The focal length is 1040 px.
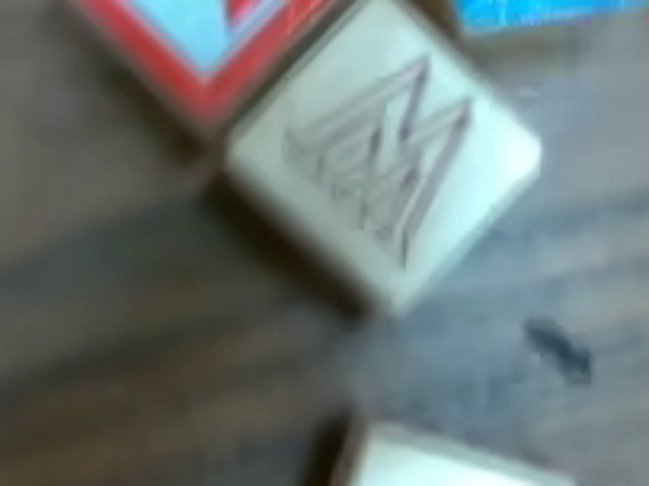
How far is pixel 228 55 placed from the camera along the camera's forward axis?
133 millimetres

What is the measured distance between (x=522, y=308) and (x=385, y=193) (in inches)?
1.63

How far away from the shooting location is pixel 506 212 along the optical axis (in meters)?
0.16

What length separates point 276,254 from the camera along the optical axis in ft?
0.53

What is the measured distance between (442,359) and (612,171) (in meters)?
0.04

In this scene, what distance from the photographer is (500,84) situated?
16.3 centimetres

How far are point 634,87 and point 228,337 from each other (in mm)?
75

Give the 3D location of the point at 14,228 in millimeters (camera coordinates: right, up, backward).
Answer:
(-44, 2, -162)

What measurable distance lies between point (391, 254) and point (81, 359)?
0.180 ft

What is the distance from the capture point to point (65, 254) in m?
0.16

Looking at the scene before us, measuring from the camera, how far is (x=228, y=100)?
0.436ft

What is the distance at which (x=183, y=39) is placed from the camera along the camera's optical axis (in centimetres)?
13.3

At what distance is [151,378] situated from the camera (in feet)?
0.53

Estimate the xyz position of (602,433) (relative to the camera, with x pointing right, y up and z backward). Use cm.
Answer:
(4.5, -3.1, -16.2)

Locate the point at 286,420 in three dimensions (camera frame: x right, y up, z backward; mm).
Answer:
(-6, -27, -161)

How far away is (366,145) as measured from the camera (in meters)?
0.13

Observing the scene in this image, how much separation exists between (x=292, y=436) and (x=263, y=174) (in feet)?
0.15

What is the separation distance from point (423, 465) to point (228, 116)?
0.05 m
